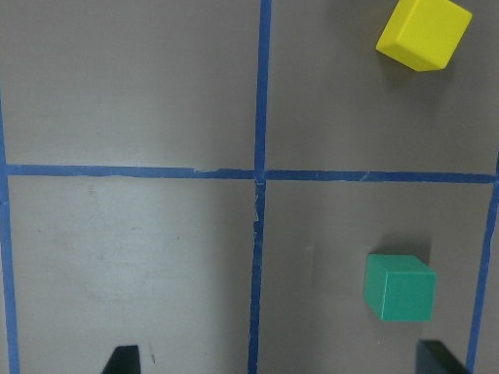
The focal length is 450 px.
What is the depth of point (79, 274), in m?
0.442
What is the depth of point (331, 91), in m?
0.425
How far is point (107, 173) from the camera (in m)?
0.424
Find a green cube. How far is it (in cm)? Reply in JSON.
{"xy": [400, 283], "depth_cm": 41.6}
